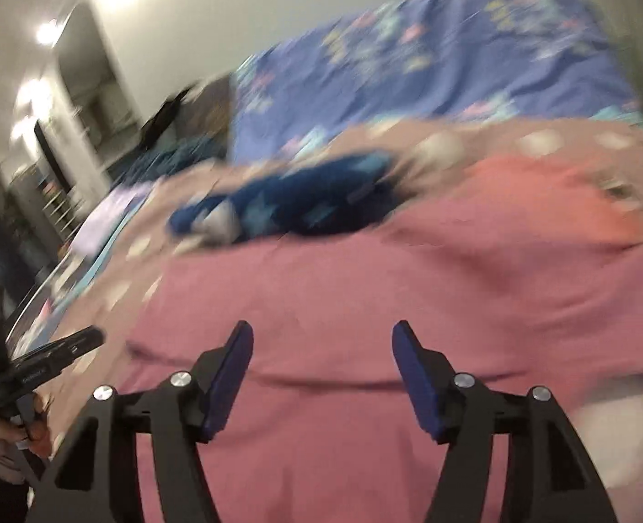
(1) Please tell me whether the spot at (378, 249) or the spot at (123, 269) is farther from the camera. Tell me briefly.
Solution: The more distant is the spot at (123, 269).
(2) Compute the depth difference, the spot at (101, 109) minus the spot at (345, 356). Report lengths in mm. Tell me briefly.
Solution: About 2286 millimetres.
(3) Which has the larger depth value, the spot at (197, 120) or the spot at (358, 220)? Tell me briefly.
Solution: The farther one is the spot at (197, 120).
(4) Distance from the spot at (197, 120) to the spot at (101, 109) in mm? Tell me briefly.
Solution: Best guess: 3127 millimetres.
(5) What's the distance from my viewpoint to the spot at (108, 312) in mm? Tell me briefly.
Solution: The spot at (108, 312) sits about 418 millimetres away.
